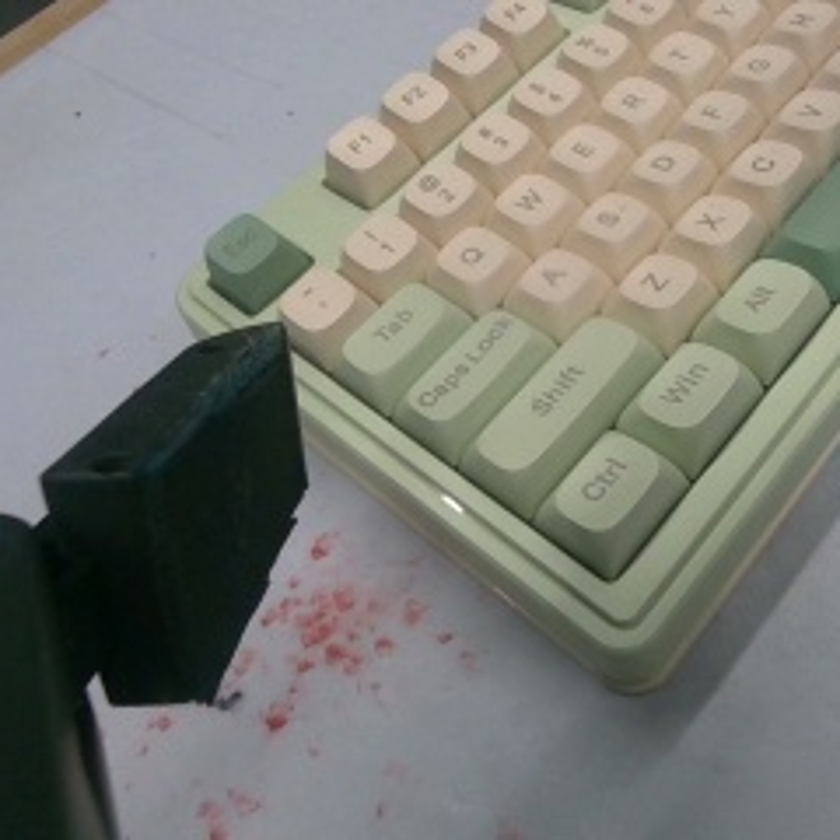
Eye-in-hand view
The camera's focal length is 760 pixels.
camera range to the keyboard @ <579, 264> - 0.15 m.
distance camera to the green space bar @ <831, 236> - 0.15 m.
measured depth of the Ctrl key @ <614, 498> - 0.13 m.
